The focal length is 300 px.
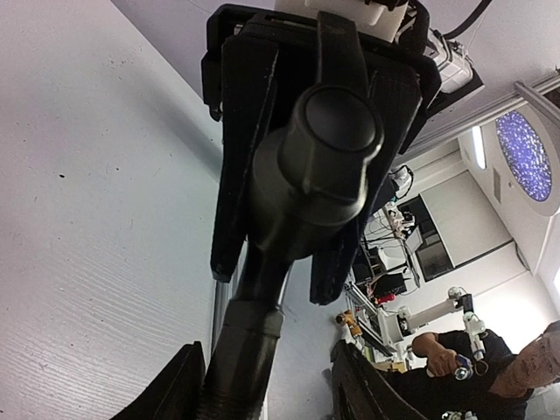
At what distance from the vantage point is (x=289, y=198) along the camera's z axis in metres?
0.066

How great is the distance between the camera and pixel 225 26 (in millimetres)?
111

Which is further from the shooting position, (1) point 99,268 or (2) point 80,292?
(1) point 99,268

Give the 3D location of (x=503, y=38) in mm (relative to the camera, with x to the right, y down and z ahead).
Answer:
(568, -409, 500)

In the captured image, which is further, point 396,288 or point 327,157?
point 396,288

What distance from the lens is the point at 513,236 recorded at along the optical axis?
155.90 inches

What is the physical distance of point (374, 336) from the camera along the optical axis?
0.857 meters

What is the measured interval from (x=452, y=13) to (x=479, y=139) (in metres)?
4.760

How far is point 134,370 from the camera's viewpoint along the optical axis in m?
0.232

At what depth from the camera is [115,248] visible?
282 millimetres

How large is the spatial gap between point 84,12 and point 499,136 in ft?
13.062

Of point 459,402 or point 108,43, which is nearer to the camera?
point 108,43

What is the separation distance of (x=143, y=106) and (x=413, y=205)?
6.444 metres

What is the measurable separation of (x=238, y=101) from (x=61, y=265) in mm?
236

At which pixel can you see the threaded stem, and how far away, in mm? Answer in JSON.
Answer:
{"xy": [235, 377], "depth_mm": 80}

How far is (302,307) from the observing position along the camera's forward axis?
0.579m

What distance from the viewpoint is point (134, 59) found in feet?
1.435

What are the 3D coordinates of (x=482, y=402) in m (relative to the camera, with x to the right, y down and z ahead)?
(0.625, 0.588, 0.597)
